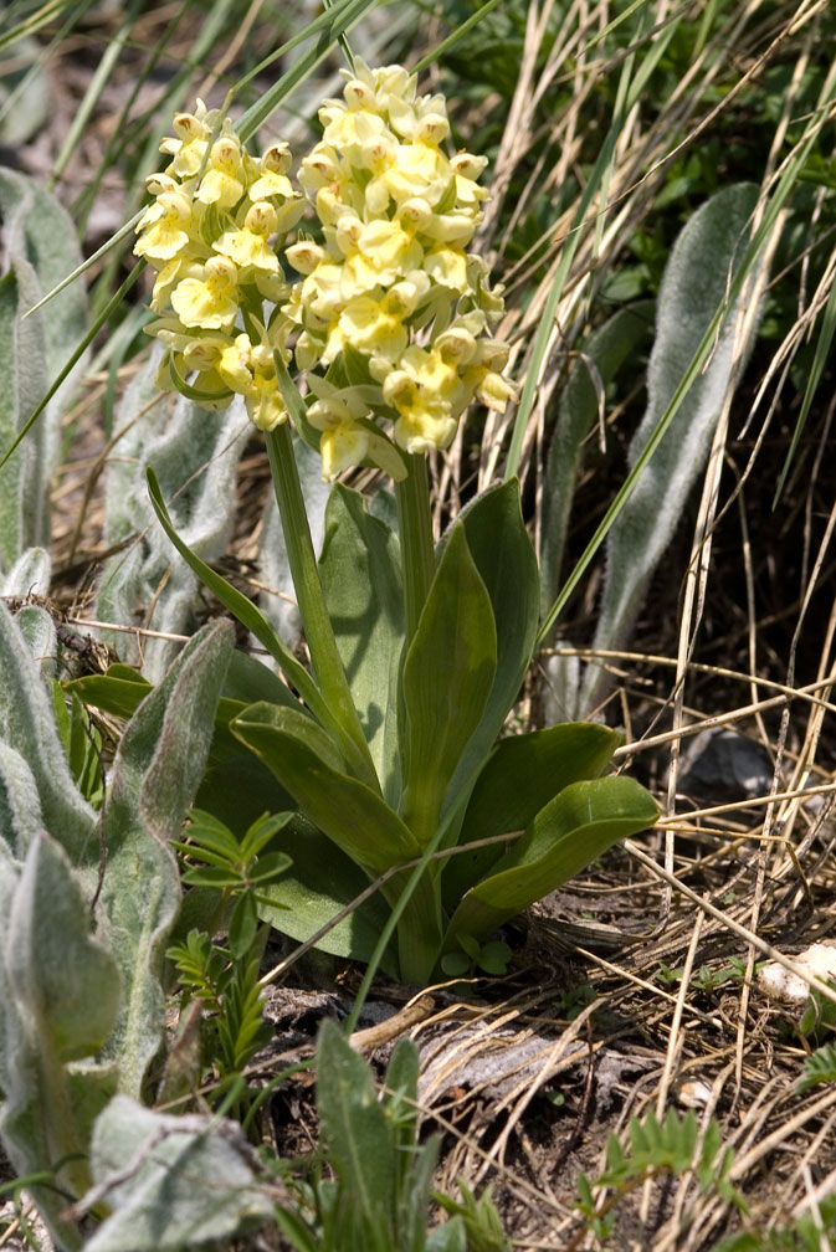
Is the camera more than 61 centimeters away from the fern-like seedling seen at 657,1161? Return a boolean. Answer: False
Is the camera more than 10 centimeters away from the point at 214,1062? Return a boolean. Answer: True
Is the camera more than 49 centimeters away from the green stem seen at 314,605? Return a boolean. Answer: False
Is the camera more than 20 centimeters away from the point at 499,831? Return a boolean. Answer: True
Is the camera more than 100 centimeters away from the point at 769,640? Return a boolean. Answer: False
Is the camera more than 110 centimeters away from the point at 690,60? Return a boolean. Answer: False
